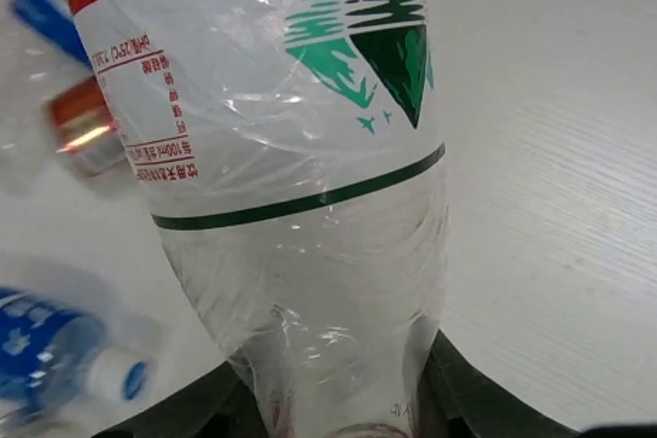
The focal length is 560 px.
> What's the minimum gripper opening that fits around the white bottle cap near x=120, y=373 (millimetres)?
35 mm.
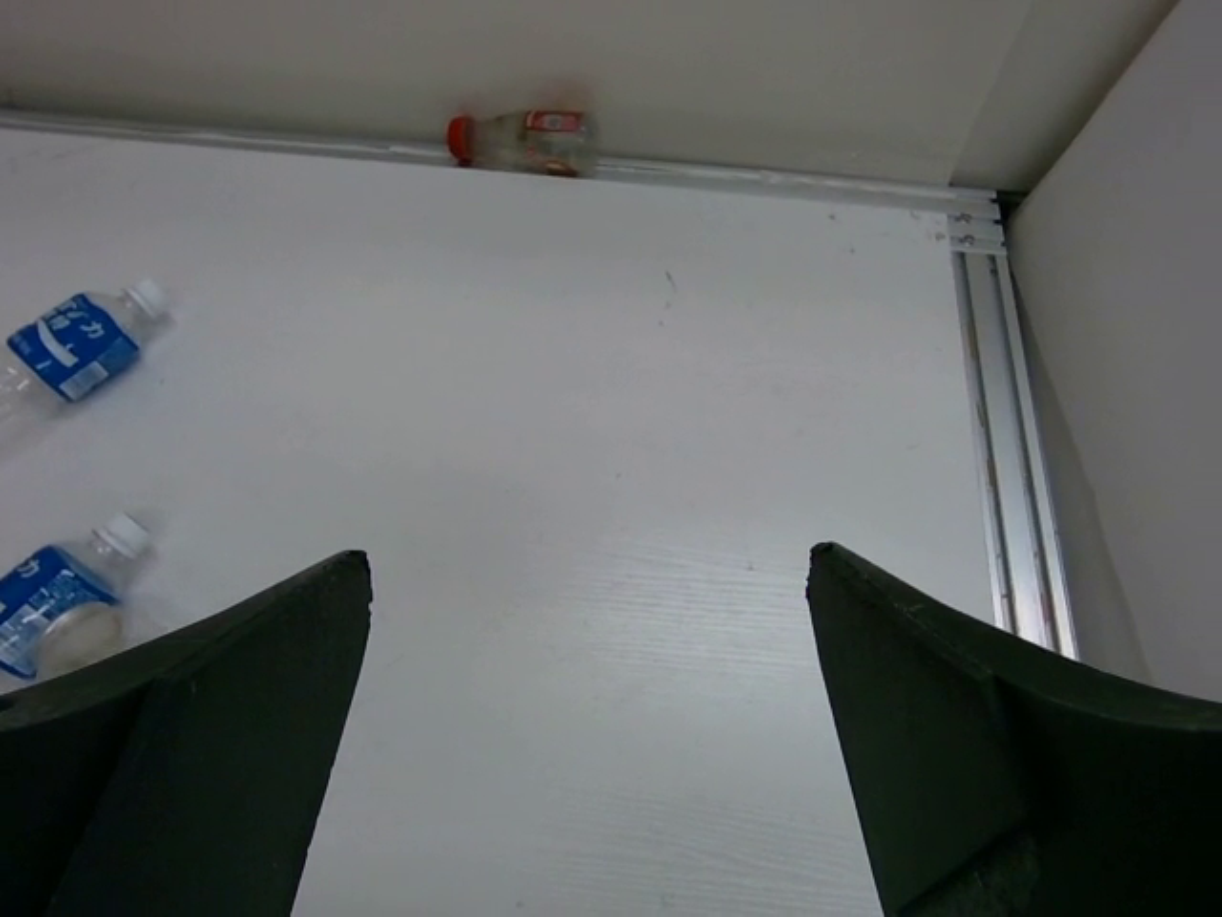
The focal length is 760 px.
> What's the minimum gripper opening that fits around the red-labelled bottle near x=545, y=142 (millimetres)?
55 mm.
